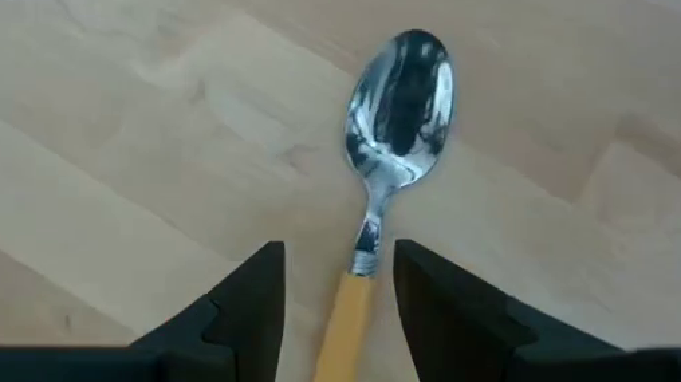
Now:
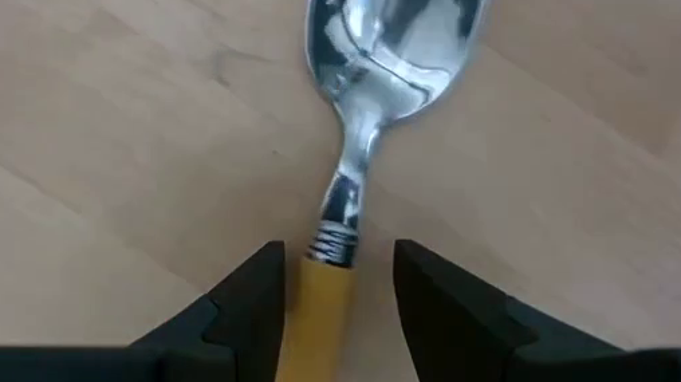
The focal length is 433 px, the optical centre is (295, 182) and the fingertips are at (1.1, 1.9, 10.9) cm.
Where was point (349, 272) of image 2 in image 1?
[374, 280]
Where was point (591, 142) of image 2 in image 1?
[529, 197]
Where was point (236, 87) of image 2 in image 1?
[301, 168]
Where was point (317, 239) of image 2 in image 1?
[352, 262]
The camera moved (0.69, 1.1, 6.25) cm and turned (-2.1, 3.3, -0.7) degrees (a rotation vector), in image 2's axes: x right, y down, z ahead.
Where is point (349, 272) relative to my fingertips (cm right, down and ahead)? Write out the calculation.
In image 1: (374, 280)
Lens distortion: small
Without the rotation = (374, 280) rotated by (2.1, -3.3, 0.7) degrees = (347, 263)
Shift in y = 263 − 272 = -9 px, too small to triangulate
Depth by eye ≈ 9.5 cm
Right of the camera = (x − centre x) × depth / focal length = (349 − 295) × 9.5 / 433 = 1.2 cm
Down from the camera = (y − centre y) × depth / focal length = (272 − 182) × 9.5 / 433 = 2.0 cm
Offset = (right, down, depth) − fingertips = (1.2, 2.0, 9.5) − (1.1, 1.9, 10.9) = (0.1, 0.1, -1.4) cm
Is that point where the fingertips would close? yes
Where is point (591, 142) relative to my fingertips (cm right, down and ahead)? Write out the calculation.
In image 1: (529, 197)
Lens distortion: small
Without the rotation = (529, 197) rotated by (2.1, -3.3, 0.7) degrees = (497, 184)
Shift in x = 497 − 591 = -94 px
Pixels from centre = 497 − 295 = 202 px
Depth = (focal length × move right − pixels from centre × move ahead) / shift = (433 × 0.69 − 202 × 6.25) / (-94) = (298.77 − 1262.5) / (-94) = -963.73 / (-94) = 10.3 cm
Right of the camera = (x − centre x) × depth / focal length = (591 − 295) × 10.3 / 433 = 7.0 cm
Down from the camera = (y − centre y) × depth / focal length = (142 − 182) × 10.3 / 433 = -1.0 cm
Offset = (right, down, depth) − fingertips = (7.0, -1.0, 10.3) − (1.1, 1.9, 10.9) = (5.9, -2.9, -0.6) cm
Is that point where the fingertips would close? no
